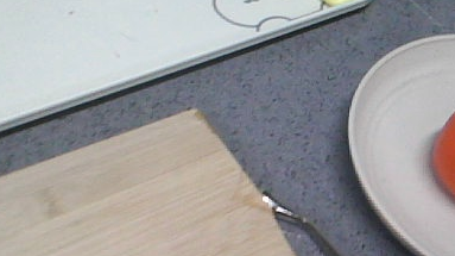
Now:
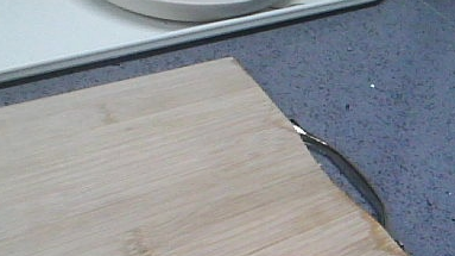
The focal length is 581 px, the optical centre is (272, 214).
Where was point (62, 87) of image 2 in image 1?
[1, 156]
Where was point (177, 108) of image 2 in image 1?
[133, 188]
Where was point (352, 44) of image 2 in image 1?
[332, 69]
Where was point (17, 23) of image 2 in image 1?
out of view
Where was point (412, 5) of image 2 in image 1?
[401, 9]
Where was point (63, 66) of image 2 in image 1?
[1, 131]
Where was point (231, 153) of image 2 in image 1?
[195, 245]
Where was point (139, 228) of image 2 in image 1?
out of view
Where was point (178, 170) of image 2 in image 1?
out of view
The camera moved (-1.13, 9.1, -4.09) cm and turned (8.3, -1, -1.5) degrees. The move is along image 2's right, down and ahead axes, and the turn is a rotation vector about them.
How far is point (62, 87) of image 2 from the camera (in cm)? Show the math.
Same point in image 1: (1, 156)
Lens distortion: small
Corrected for the turn = (1, 156) rotated by (-8.3, 1, 1.5) degrees = (15, 234)
Disparity in y = 234 - 87 = 147 px
Pixels from centre = 234 - 214 = 20 px
Depth = (focal length · move down - pixels from centre · move ahead) / disparity = (581 · 9.1 - 20 · (-4.09)) / 147 = (5287.1 - (-81.8)) / 147 = 5368.9 / 147 = 36.5 cm
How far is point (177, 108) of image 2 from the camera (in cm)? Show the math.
Same point in image 1: (133, 188)
Lens distortion: small
Corrected for the turn = (133, 188) rotated by (-8.3, 1, 1.5) degrees = (143, 269)
Disparity in y = 269 - 108 = 161 px
Pixels from centre = 269 - 214 = 55 px
Depth = (focal length · move down - pixels from centre · move ahead) / disparity = (581 · 9.1 - 55 · (-4.09)) / 161 = (5287.1 - (-224.95)) / 161 = 5512.05 / 161 = 34.2 cm
